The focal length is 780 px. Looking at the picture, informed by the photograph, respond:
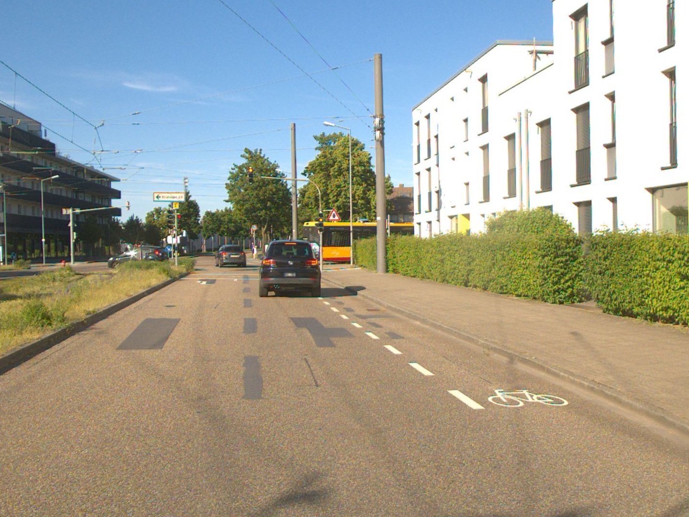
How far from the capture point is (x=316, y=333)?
13391mm

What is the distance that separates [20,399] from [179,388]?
1.53 m

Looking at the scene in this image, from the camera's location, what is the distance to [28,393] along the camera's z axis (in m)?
8.15

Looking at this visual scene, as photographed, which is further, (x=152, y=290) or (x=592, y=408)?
(x=152, y=290)

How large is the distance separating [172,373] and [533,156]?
2120 centimetres

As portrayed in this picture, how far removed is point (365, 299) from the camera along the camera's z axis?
22.0 metres

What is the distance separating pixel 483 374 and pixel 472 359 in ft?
4.07

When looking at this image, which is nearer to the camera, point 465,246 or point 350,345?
point 350,345

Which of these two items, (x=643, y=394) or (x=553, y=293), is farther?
(x=553, y=293)

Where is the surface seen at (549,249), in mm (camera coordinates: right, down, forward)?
(4554, -194, 17271)

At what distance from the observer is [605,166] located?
22550 millimetres

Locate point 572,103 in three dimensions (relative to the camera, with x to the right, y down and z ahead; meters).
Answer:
(7.27, -4.71, 24.68)

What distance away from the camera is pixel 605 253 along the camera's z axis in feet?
48.8

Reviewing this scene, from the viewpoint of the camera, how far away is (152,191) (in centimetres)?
4404

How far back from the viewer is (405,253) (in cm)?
3361

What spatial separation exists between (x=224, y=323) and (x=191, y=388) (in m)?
6.73

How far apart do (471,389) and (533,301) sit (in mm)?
9425

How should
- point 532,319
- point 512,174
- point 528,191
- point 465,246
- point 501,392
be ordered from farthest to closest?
point 512,174 → point 528,191 → point 465,246 → point 532,319 → point 501,392

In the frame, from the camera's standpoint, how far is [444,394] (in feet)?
26.2

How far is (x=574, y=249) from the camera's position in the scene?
1720 centimetres

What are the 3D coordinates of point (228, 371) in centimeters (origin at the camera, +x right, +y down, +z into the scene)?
(-139, 129, 950)

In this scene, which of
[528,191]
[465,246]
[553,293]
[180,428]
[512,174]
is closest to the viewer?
[180,428]

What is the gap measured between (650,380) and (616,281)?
6.79 metres
